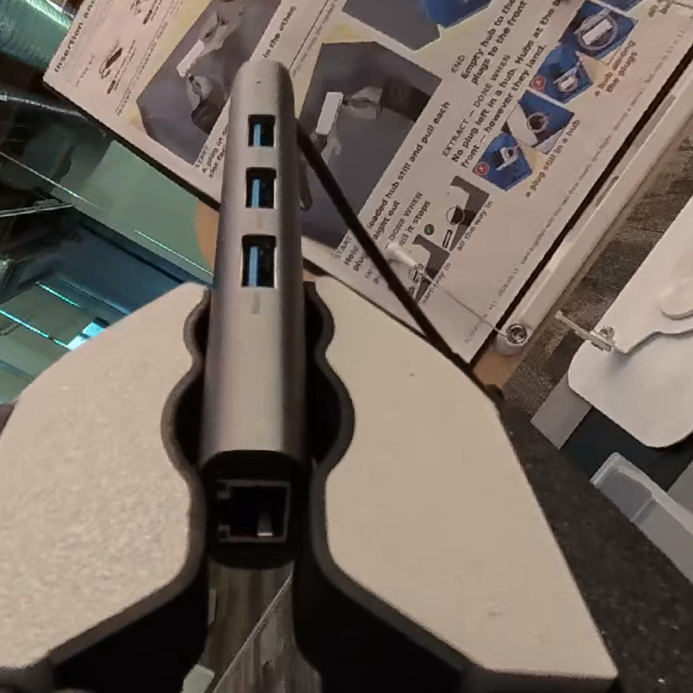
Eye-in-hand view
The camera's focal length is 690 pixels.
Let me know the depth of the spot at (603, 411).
549 mm

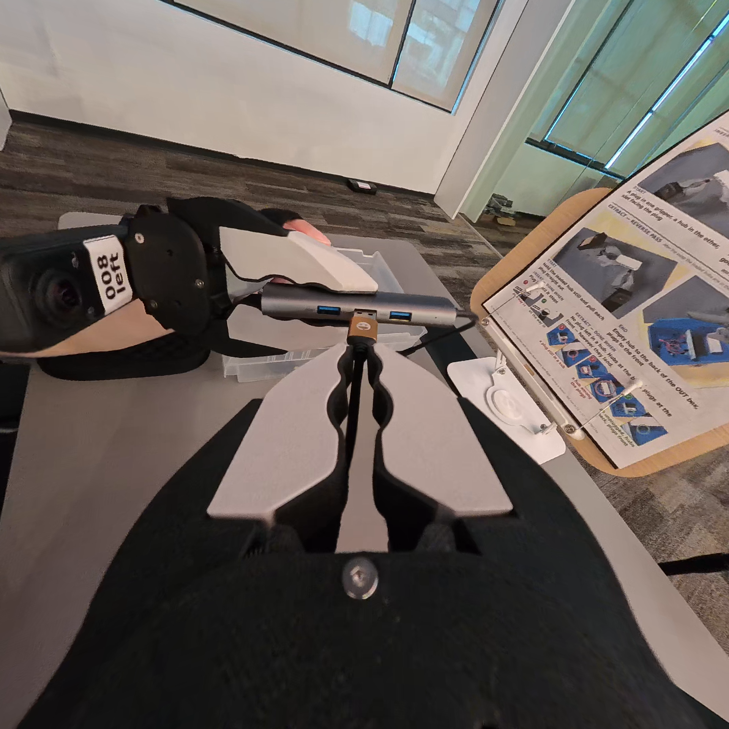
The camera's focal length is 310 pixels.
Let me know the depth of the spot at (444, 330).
675 mm

